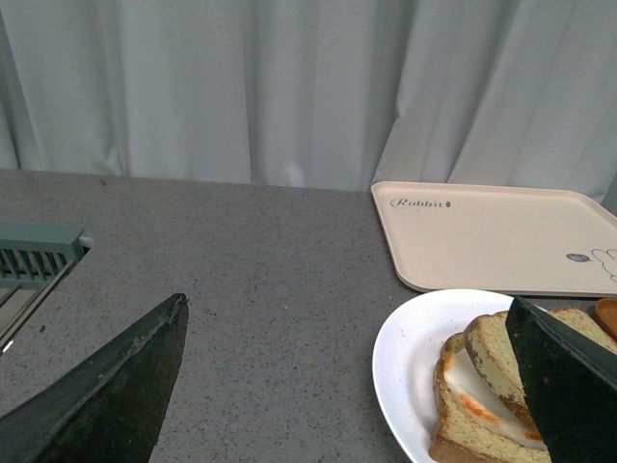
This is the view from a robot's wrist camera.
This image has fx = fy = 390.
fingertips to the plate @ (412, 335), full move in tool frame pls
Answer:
right: 89 mm, then down: 196 mm, then forward: 190 mm
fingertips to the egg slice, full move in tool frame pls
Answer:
right: 117 mm, then down: 182 mm, then forward: 103 mm
